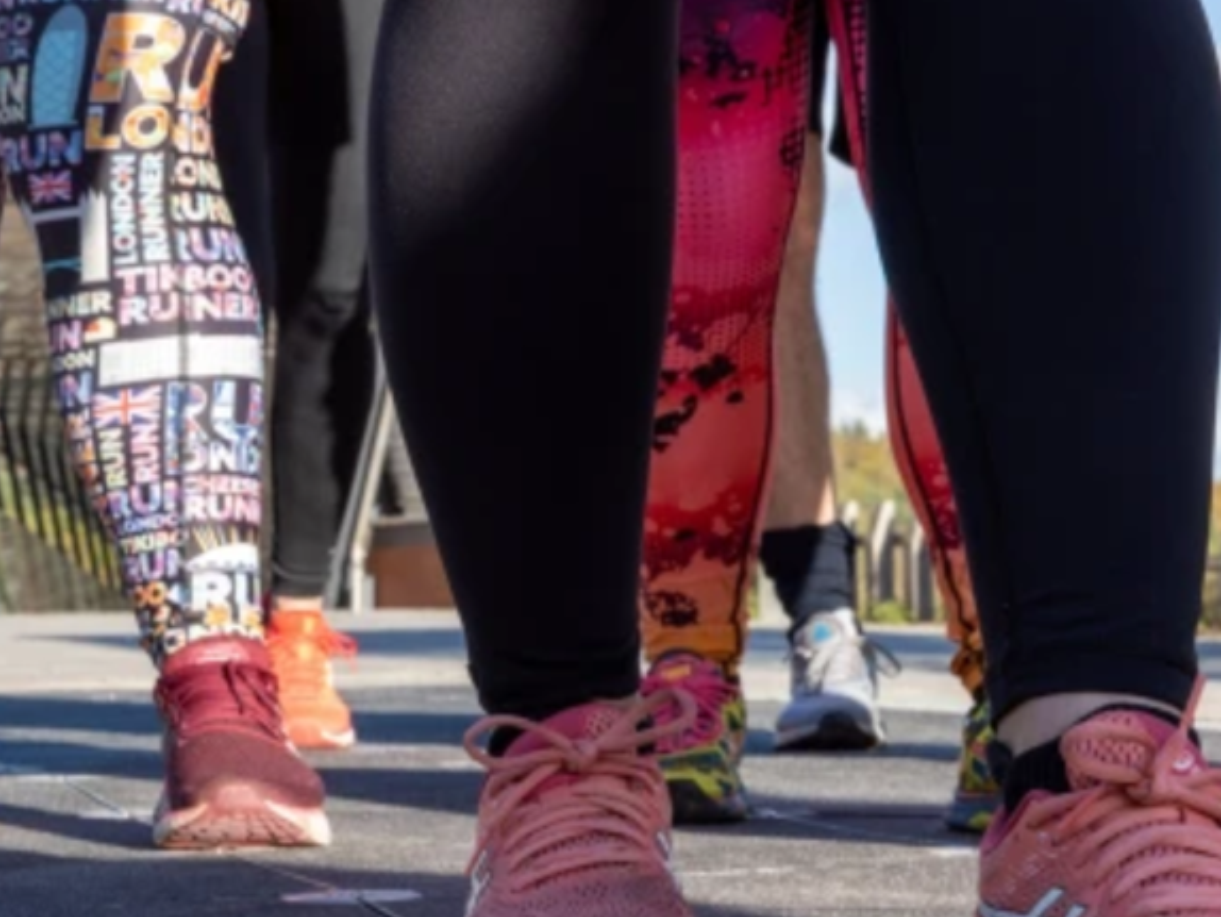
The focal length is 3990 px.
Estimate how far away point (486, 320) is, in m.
1.507
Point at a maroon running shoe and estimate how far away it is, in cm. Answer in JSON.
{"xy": [230, 754], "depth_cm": 211.3}
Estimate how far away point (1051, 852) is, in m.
1.383
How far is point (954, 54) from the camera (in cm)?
144.0
